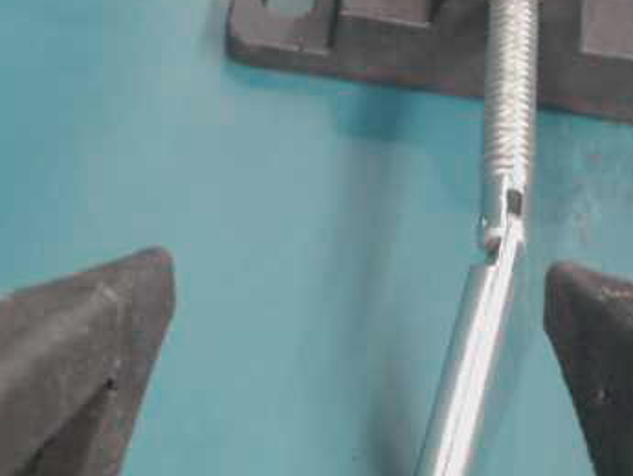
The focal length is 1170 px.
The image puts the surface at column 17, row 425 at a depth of 108 millimeters.
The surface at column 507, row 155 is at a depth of 284 millimeters.
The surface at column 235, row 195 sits 331 millimeters from the camera.
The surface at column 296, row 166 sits 339 millimeters from the camera.
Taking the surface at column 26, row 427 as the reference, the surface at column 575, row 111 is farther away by 247 millimeters.
